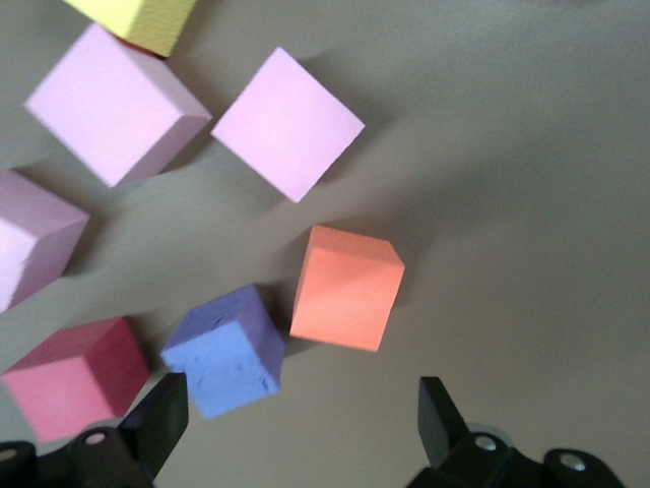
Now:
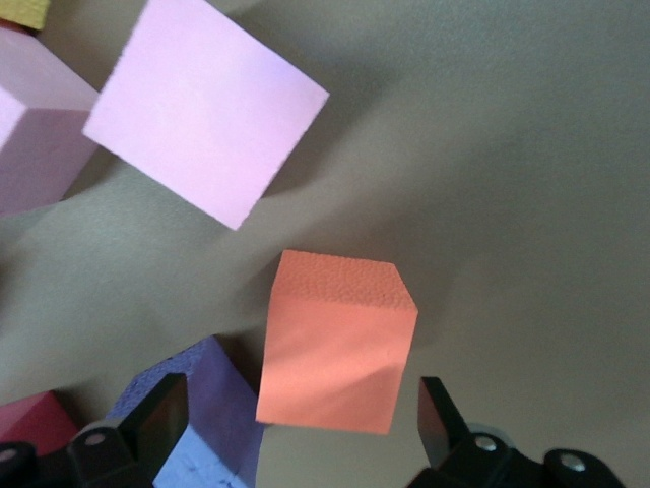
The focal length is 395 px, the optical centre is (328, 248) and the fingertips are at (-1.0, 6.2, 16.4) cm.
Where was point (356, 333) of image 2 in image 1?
[363, 279]
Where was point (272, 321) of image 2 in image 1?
[310, 266]
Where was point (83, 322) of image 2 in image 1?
[157, 265]
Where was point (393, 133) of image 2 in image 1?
[397, 151]
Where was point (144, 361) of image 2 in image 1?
[199, 299]
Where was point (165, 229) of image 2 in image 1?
[229, 201]
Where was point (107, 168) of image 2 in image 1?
[197, 154]
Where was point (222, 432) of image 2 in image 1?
[261, 345]
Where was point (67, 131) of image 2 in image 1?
[188, 129]
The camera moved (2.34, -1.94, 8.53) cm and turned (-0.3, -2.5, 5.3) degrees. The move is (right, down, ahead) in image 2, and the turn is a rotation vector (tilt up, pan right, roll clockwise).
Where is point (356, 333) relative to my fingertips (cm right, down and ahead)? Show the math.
In image 1: (363, 279)
Lens distortion: small
With the camera's turn undone = (363, 279) rotated by (0.3, 2.5, -5.3) degrees = (383, 273)
Disparity in y = 273 − 333 = -60 px
Pixels from centre = 273 − 248 = 25 px
Depth = (focal length × move down − pixels from centre × move ahead) / disparity = (395 × (-1.94) − 25 × 8.53) / (-60) = (-766.3 − 213.25) / (-60) = -979.55 / (-60) = 16.3 cm
Right of the camera = (x − centre x) × depth / focal length = (356 − 328) × 16.3 / 395 = 1.2 cm
Down from the camera = (y − centre y) × depth / focal length = (333 − 248) × 16.3 / 395 = 3.5 cm
From the fingertips = (right, down, depth) − fingertips = (1.2, 3.5, 16.3) − (-1.0, 6.2, 16.4) = (2.2, -2.7, -0.1) cm
Would the fingertips close on that exact spot? no
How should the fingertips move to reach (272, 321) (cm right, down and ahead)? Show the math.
In image 1: (310, 266)
Lens distortion: small
With the camera's turn undone = (310, 266) rotated by (0.3, 2.5, -5.3) degrees = (329, 265)
Disparity in x = 329 − 272 = 57 px
Pixels from centre = 329 − 328 = 1 px
Depth = (focal length × move right − pixels from centre × move ahead) / disparity = (395 × 2.34 − 1 × 8.53) / 57 = (924.3 − 8.53) / 57 = 915.77 / 57 = 16.1 cm
Right of the camera = (x − centre x) × depth / focal length = (272 − 328) × 16.1 / 395 = -2.3 cm
Down from the camera = (y − centre y) × depth / focal length = (321 − 248) × 16.1 / 395 = 3.0 cm
From the fingertips = (right, down, depth) − fingertips = (-2.3, 3.0, 16.1) − (-1.0, 6.2, 16.4) = (-1.3, -3.2, -0.3) cm
Would the fingertips close on that exact spot? no
